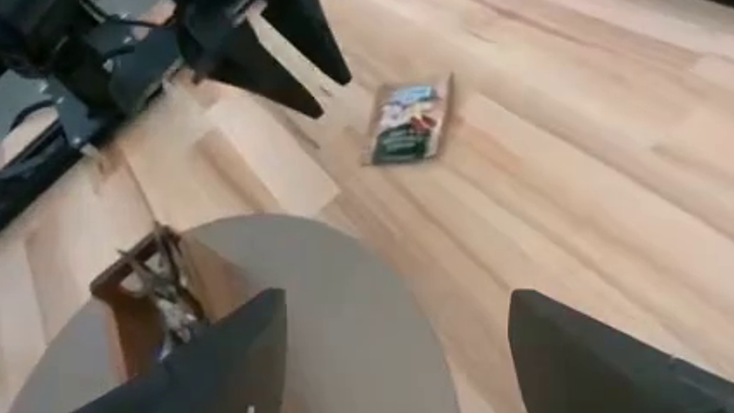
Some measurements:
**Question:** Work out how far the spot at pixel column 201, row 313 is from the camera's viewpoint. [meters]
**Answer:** That's 0.329 meters.

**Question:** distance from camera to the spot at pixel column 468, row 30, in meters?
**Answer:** Approximately 0.446 meters.

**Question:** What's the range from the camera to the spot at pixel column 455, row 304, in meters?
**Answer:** That's 0.325 meters.

